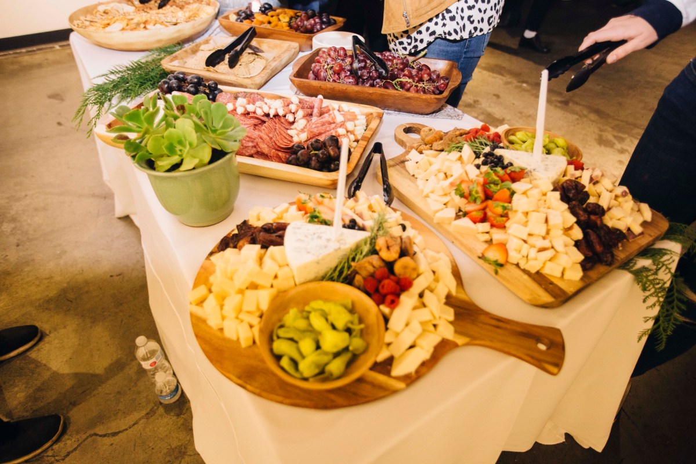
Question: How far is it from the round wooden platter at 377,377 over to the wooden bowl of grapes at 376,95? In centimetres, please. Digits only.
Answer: 74.8

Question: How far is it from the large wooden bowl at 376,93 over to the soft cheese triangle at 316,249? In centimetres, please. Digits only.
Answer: 61.2

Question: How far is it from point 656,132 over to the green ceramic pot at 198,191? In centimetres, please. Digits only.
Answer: 100.6

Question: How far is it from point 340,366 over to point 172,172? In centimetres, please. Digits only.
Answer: 40.3

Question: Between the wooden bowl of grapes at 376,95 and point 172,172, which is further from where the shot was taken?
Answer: wooden bowl of grapes at 376,95

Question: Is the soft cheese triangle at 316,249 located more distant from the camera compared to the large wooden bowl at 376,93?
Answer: no

